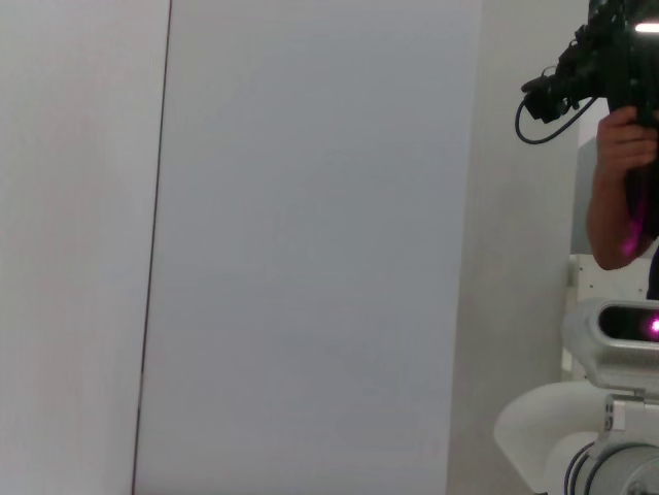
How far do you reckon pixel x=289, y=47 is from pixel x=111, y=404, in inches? 19.0 in.
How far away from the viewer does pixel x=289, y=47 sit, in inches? 31.2 in.
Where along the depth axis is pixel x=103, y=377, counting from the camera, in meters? 0.710 m.
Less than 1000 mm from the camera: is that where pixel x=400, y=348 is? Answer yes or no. Yes.
